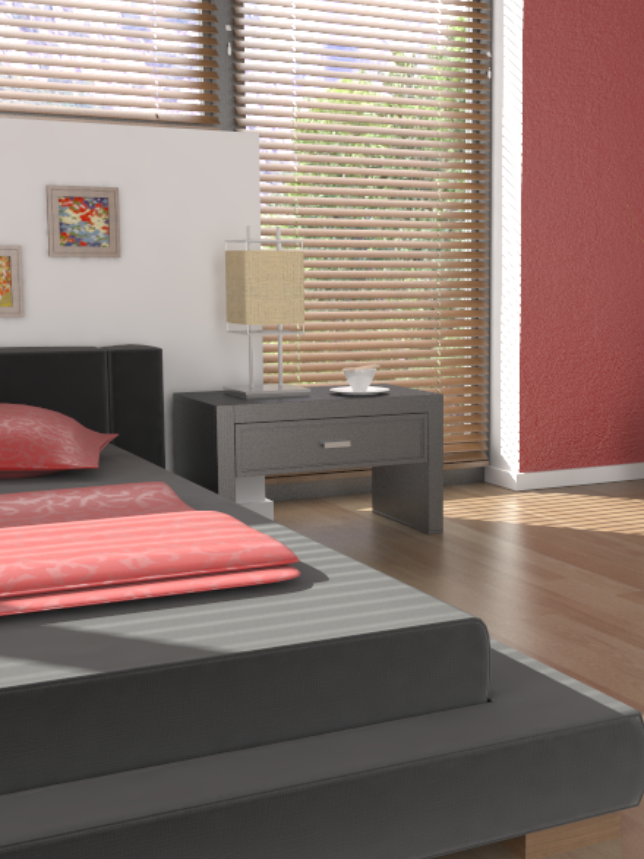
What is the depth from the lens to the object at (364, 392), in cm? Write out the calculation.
Edges: (329, 392), (389, 389)
Physical size across the line of sight ≈ 18.0 cm
Size in pixels = sqrt((389 - 329)^2 + (392 - 389)^2) = 60 px
Focal length ≈ 1300 px
Distance from the camera = focal length * physical size / size in pixels = 1300 * 18.0 / 60 = 390.0 cm
